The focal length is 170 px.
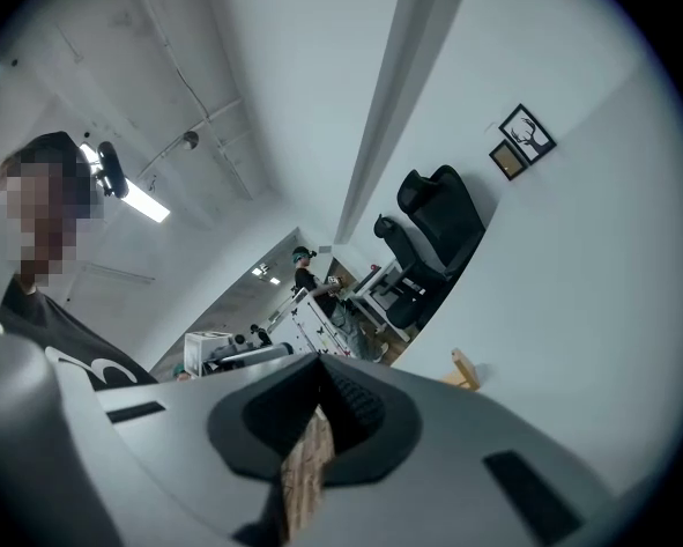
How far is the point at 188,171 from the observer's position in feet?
4.53

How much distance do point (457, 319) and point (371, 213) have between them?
50.01 inches

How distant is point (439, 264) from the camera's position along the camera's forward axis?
1250 mm

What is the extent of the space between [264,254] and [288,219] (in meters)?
0.64

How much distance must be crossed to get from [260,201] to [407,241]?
2.29 meters

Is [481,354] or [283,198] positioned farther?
[283,198]

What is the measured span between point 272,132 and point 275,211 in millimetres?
1262

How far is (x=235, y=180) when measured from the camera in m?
2.04

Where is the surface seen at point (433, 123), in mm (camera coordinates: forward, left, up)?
(596, -431, 674)

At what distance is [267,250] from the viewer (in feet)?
7.61

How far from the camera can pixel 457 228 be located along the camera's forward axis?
794 mm

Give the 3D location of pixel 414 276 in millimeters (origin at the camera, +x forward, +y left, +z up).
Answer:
(1081, -466, -23)

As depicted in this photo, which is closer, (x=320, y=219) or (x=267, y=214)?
(x=320, y=219)

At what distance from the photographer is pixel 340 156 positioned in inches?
39.85

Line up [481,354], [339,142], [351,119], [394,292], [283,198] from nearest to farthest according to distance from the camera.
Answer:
[481,354] < [351,119] < [339,142] < [394,292] < [283,198]

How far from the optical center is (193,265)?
208.2cm

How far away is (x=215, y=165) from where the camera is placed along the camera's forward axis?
1.62 metres

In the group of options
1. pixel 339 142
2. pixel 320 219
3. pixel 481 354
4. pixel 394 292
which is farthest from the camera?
pixel 320 219

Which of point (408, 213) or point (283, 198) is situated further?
point (283, 198)

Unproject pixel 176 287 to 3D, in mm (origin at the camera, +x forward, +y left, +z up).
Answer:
(1981, 2469, -223)

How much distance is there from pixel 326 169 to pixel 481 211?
1.07 meters

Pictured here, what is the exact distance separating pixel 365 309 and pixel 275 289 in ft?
7.09

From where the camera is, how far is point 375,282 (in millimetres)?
1546
